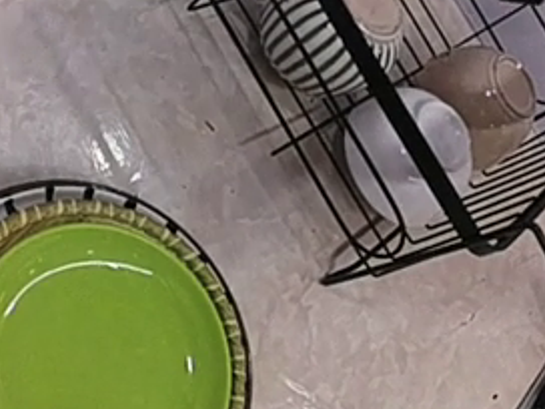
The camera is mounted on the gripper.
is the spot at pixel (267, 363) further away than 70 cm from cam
no
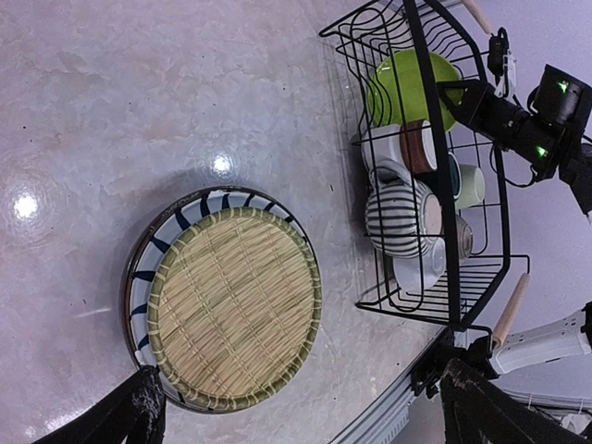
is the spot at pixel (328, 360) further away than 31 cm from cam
yes
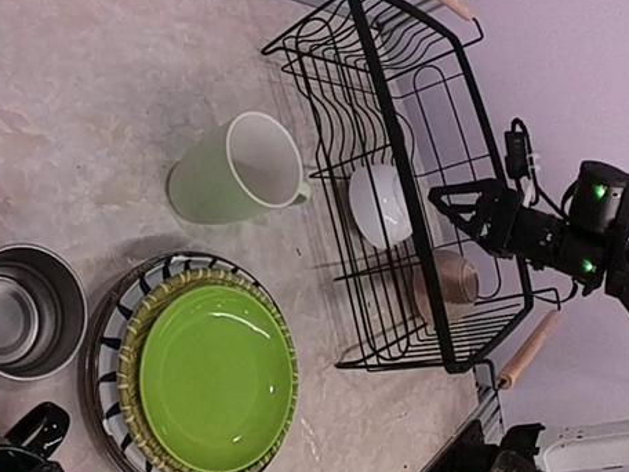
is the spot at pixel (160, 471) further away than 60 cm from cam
no
